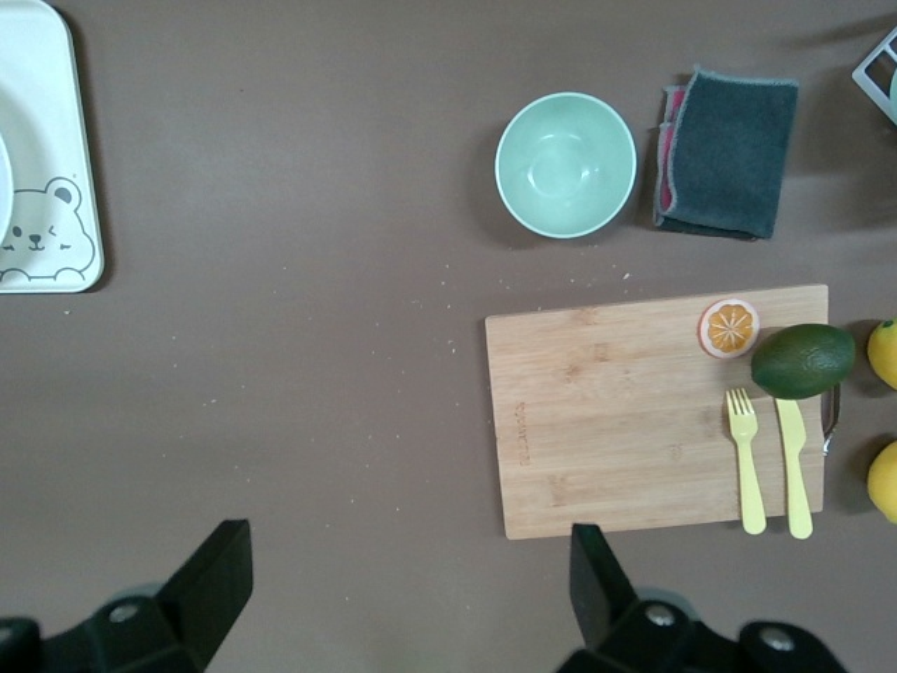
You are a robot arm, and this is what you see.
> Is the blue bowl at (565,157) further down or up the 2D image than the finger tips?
In the 2D image, the blue bowl at (565,157) appears further up.
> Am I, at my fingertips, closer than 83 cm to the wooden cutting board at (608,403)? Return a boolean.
True
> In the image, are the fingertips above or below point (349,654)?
The fingertips appear above point (349,654) in the image.
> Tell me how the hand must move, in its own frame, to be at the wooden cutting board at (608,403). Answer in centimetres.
Move 17.0 cm right, 4.8 cm down and 37.1 cm forward.
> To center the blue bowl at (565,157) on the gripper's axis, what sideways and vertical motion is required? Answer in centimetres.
In the gripper frame, pointing the fingers straight at the blue bowl at (565,157) calls for a shift of 11.8 cm right and 18.6 cm up.
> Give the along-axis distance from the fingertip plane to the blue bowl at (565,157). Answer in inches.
14.0 in in the pointing direction.
